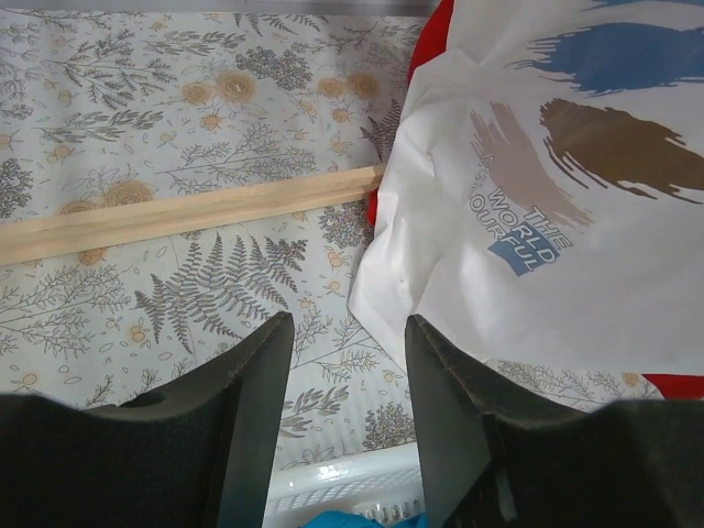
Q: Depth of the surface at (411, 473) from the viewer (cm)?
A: 28.6
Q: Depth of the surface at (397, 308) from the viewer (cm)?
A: 40.8
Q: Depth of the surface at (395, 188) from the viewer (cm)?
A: 39.0
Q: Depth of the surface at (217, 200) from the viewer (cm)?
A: 35.5
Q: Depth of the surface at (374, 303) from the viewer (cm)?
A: 40.3
